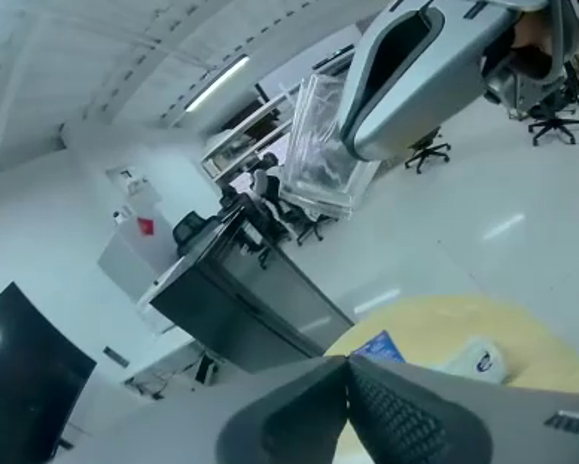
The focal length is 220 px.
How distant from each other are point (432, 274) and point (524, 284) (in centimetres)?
91.9

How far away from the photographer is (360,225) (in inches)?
143.24

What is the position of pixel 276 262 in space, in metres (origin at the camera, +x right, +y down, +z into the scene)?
(-0.089, 0.195, 1.464)

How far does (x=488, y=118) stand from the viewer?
3.356 meters

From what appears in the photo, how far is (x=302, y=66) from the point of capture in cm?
549.5

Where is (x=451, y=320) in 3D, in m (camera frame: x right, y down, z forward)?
(0.456, 0.263, 0.504)

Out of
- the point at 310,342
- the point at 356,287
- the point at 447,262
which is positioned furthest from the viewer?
the point at 356,287

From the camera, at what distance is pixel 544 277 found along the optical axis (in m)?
1.052

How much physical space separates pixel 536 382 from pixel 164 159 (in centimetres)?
634.1

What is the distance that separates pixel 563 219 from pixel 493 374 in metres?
2.390

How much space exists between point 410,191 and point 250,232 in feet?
10.180

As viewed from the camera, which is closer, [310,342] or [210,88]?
[310,342]

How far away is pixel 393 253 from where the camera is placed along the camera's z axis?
8.574 ft

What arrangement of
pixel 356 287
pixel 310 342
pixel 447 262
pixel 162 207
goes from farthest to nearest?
pixel 162 207
pixel 356 287
pixel 447 262
pixel 310 342

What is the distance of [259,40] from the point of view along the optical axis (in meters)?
4.676

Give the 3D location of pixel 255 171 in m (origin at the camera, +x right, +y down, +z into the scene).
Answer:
(-0.596, -1.015, 3.849)

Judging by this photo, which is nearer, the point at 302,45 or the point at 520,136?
the point at 520,136

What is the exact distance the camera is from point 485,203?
2.052 meters

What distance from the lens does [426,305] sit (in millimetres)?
607

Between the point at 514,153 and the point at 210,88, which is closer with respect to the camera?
the point at 514,153

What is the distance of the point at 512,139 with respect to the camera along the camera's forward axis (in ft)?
7.905

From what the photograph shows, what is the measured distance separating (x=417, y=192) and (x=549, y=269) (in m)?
2.395

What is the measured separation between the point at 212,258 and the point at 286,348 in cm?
74.8
